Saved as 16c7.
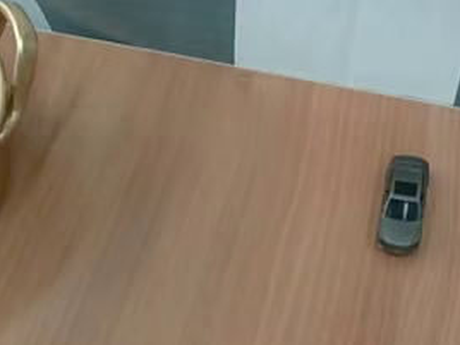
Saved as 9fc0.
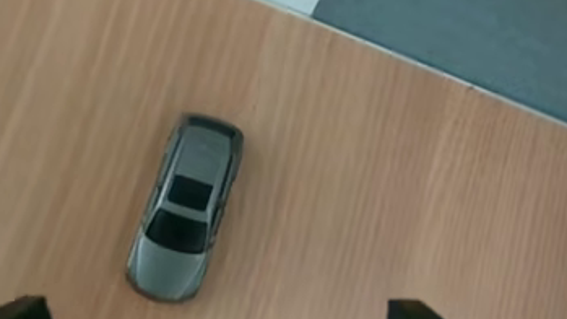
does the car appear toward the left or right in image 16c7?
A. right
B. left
A. right
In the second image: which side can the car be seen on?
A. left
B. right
A. left
